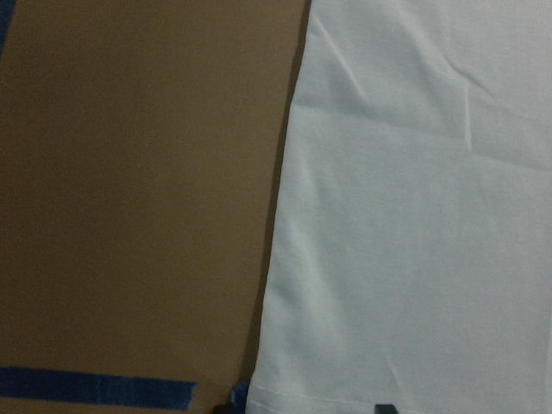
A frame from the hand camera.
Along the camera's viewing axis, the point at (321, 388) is 6.3 inches out.
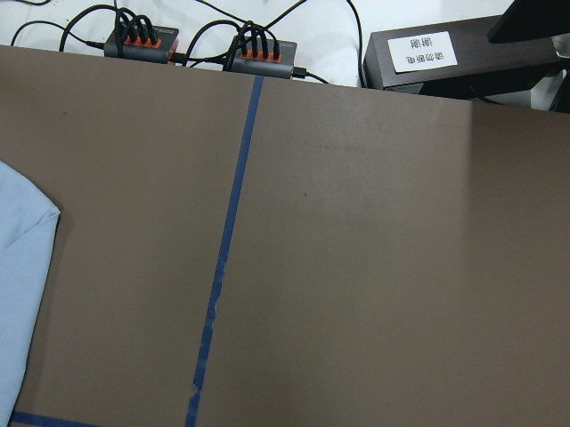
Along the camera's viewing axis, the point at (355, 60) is 23.6 inches out.
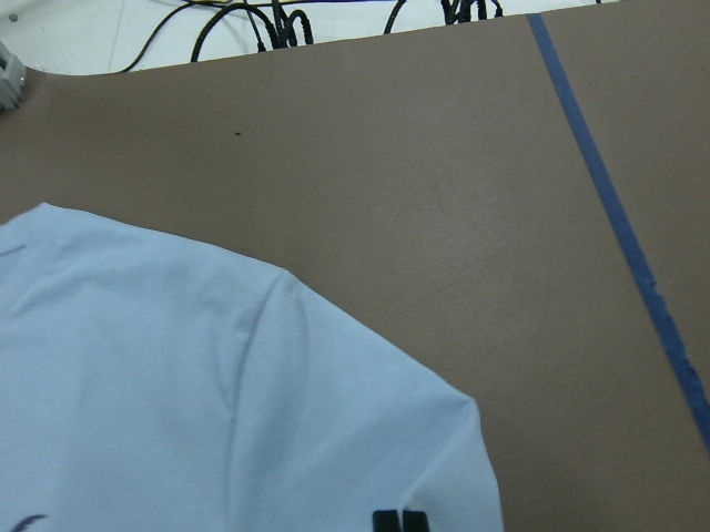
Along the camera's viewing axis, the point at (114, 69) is 21.9 inches out.
